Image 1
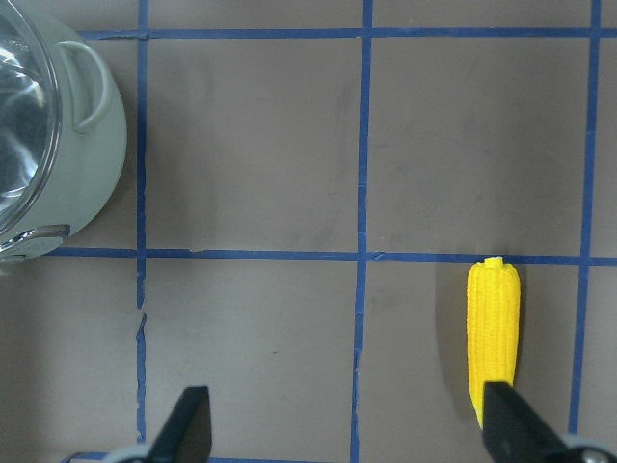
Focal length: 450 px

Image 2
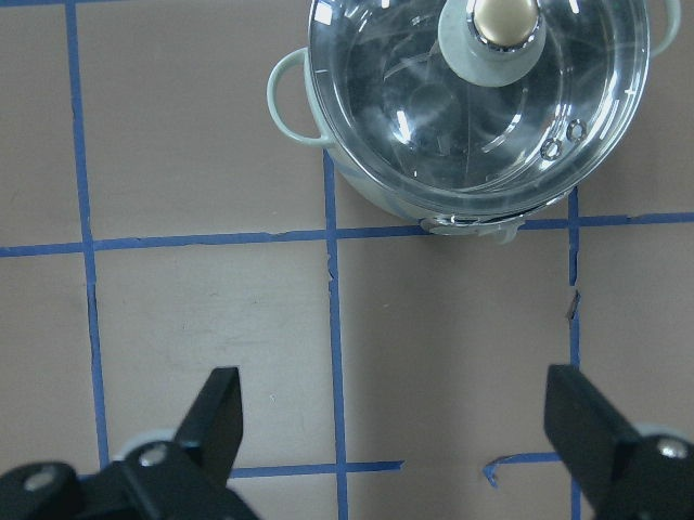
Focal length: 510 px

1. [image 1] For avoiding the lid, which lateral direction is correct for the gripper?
Right.
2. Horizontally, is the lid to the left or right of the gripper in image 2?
Right.
